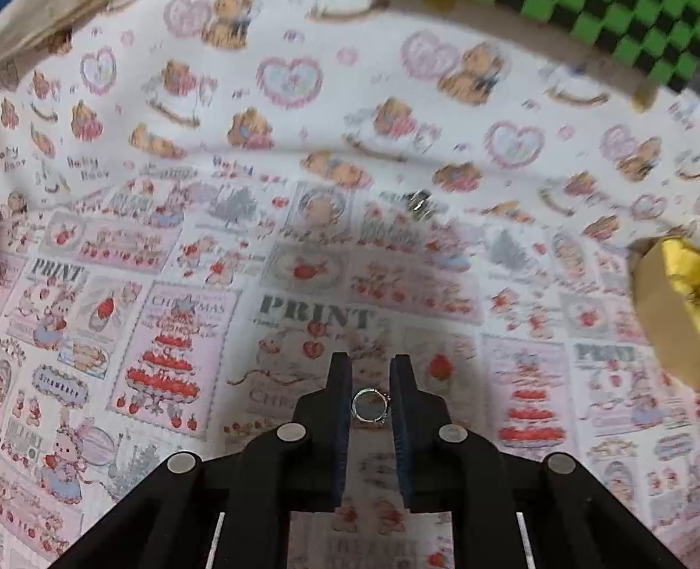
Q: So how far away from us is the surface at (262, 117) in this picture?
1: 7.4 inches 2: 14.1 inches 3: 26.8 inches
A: 1: 7.4 inches
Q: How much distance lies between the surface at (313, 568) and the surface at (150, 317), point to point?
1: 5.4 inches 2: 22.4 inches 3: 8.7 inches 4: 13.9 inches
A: 1: 5.4 inches
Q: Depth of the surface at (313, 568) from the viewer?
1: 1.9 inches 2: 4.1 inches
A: 2: 4.1 inches
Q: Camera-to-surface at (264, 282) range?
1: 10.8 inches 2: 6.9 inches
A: 2: 6.9 inches
